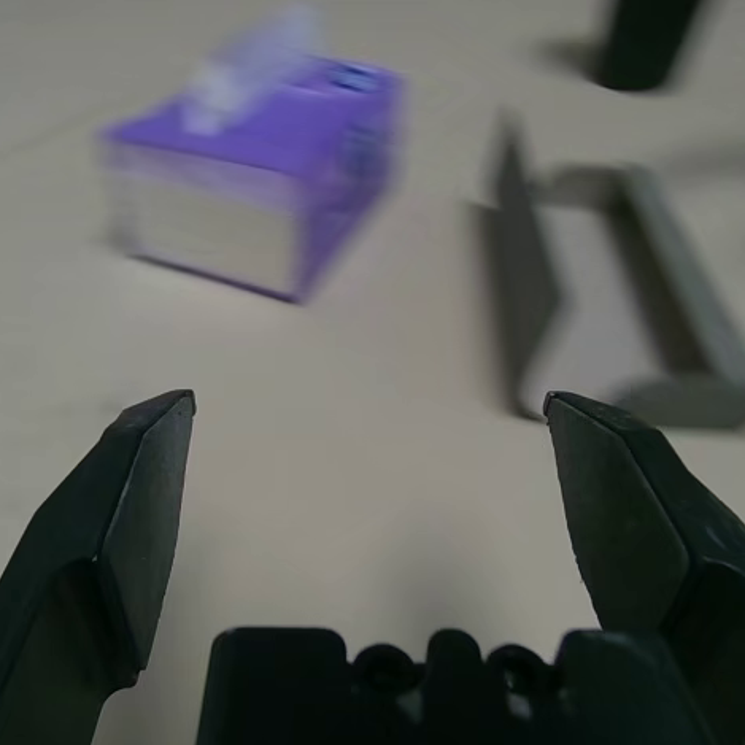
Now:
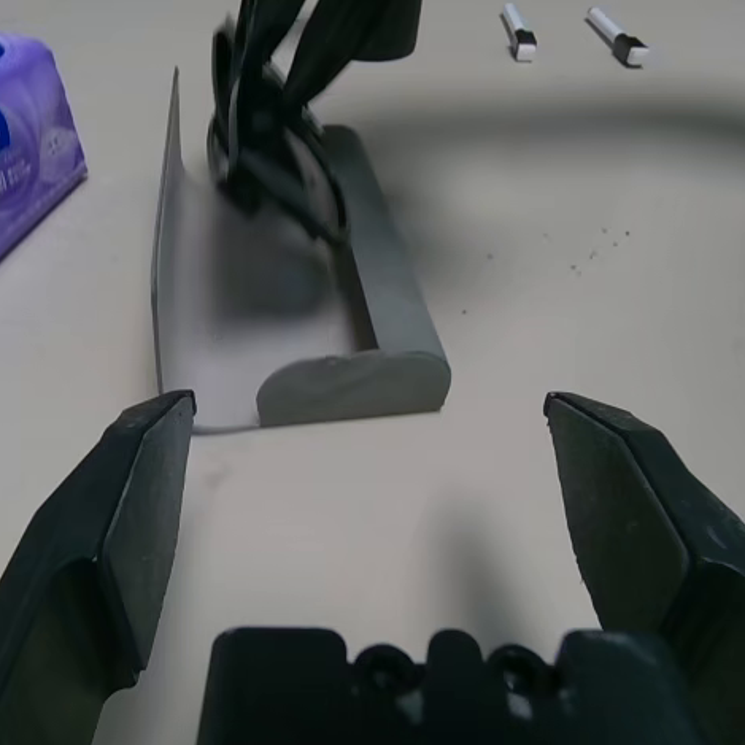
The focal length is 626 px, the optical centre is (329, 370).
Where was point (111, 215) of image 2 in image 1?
[423, 222]
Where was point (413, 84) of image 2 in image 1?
[680, 122]
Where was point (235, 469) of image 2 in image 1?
hidden
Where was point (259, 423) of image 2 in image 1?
hidden
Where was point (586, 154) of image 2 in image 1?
out of view
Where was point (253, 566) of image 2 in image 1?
hidden
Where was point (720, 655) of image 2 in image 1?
on the gripper
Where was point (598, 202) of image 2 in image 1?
out of view
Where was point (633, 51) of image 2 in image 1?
out of view
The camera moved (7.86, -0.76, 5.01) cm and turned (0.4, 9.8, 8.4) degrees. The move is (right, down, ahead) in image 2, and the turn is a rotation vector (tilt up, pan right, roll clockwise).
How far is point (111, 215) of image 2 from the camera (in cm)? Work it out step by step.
Match in image 1: (423, 222)
Lens distortion: small
Without the rotation = (423, 222) rotated by (-0.4, -9.8, -8.4) degrees = (294, 224)
Parallax in x = 294 - 111 = 183 px
Pixels from centre = 294 - 329 = -35 px
Depth = (focal length * move right - pixels from centre * move ahead) / parallax = (626 * 7.86 - (-35) * 5.01) / 183 = (4920.36 - (-175.35)) / 183 = 5095.71 / 183 = 27.8 cm
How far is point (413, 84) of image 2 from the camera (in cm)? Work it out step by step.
Match in image 1: (680, 122)
Lens distortion: small
Without the rotation = (680, 122) rotated by (-0.4, -9.8, -8.4) degrees = (515, 107)
Parallax in x = 515 - 413 = 102 px
Pixels from centre = 515 - 329 = 186 px
Depth = (focal length * move right - pixels from centre * move ahead) / parallax = (626 * 7.86 - 186 * 5.01) / 102 = (4920.36 - 931.86) / 102 = 3988.5 / 102 = 39.1 cm
